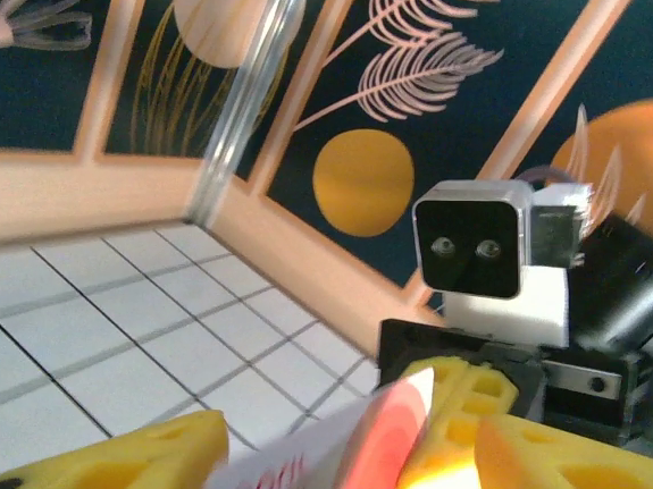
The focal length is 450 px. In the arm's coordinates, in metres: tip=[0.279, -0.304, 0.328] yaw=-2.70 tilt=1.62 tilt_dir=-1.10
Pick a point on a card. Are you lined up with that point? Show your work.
Card: pixel (325, 474)
Going straight down, the gripper lands at: (343, 446)
Error right in the image ≈ -0.002 m
Error up in the image ≈ -0.005 m
Image right, in the arm's axes = (cos(yaw), sin(yaw)) = (cos(-2.70), sin(-2.70)) = (-0.904, -0.427)
Image up, in the arm's axes = (-sin(yaw), cos(yaw)) = (0.427, -0.904)
Move = error right * image right + error up * image up = -0.002 * (-0.904, -0.427) + (-0.005) * (0.427, -0.904) = (0.000, 0.005) m
Goal = tip + move = (0.279, -0.304) + (0.000, 0.005) = (0.279, -0.299) m
Distance to move = sqrt(0.000^2 + 0.005^2) = 0.005 m
Lined up (within 0.02 m)? 0.005 < 0.02, so yes
